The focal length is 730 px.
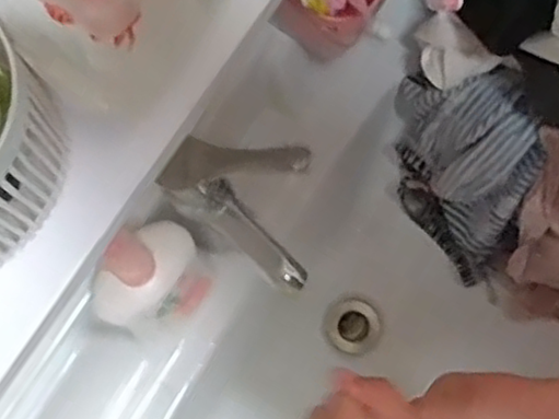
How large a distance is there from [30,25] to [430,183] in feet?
1.717

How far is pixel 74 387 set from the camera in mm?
665

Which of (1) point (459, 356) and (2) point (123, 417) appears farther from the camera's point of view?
(1) point (459, 356)

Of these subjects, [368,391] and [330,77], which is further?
[330,77]

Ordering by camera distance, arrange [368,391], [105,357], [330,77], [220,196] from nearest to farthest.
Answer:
[368,391] < [220,196] < [105,357] < [330,77]

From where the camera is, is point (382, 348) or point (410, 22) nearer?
point (410, 22)

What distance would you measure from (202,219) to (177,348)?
17.3 cm

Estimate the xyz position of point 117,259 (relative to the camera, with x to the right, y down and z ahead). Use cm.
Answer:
(-11.6, 3.6, 53.1)

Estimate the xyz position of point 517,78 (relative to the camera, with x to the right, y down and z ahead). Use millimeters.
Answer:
(210, -116, 642)

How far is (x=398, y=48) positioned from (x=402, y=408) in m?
0.430

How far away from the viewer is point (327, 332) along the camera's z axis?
31.90 inches

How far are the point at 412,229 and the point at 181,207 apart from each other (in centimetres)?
34.5

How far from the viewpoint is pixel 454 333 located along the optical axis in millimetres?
823

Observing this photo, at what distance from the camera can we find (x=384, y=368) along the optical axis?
81.8 cm

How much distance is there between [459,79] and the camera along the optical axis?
0.678 metres

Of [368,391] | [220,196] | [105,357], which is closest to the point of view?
[368,391]

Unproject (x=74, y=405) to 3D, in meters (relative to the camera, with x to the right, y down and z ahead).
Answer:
(-0.184, 0.176, 0.664)

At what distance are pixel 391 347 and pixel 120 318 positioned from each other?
0.346 m

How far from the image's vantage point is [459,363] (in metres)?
0.814

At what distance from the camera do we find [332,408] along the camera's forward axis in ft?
1.352

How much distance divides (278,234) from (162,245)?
0.251 metres

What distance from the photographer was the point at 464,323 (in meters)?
0.823

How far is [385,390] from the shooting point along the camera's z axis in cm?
42.5
